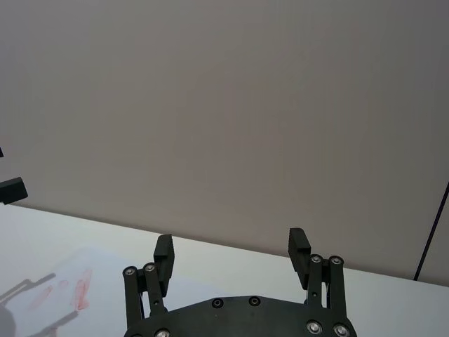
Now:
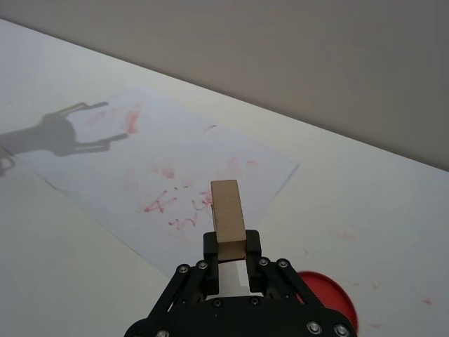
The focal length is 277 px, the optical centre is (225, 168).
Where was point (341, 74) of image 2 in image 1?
[276, 208]
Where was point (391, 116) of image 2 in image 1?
[329, 235]
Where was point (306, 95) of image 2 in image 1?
[251, 227]
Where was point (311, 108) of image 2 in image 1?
[258, 237]
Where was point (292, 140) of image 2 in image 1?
[246, 279]
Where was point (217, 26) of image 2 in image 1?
[160, 181]
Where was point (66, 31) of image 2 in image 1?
hidden
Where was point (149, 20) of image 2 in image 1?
[95, 180]
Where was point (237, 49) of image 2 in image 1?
[181, 197]
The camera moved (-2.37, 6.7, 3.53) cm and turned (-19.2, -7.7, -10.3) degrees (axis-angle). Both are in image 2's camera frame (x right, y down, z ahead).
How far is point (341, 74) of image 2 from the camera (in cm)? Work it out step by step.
Same point in image 1: (276, 208)
Lens distortion: small
Without the rotation = (276, 208) rotated by (19.2, 7.7, 10.3) degrees = (316, 127)
Parallax in y = 127 - 74 = 53 px
Pixels from centre = 127 - 168 = -41 px
Depth = (focal length × move down - pixels from centre × move ahead) / parallax = (277 × 6.7 - (-41) × 3.53) / 53 = (1855.9 - (-144.73)) / 53 = 2000.63 / 53 = 37.7 cm
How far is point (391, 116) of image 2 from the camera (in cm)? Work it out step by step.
Same point in image 1: (329, 235)
Lens distortion: small
Without the rotation = (329, 235) rotated by (19.2, 7.7, 10.3) degrees = (363, 164)
Parallax in y = 164 - 116 = 48 px
Pixels from centre = 164 - 168 = -4 px
Depth = (focal length × move down - pixels from centre × move ahead) / parallax = (277 × 6.7 - (-4) × 3.53) / 48 = (1855.9 - (-14.12)) / 48 = 1870.02 / 48 = 39.0 cm
